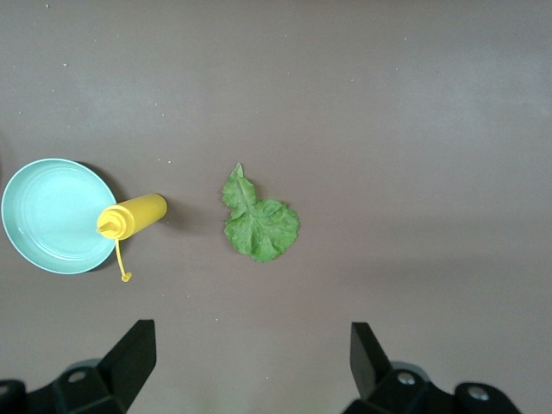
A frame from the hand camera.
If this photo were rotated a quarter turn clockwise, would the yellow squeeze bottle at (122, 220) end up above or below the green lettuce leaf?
above
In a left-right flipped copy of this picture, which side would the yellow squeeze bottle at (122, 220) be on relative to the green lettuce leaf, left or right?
right
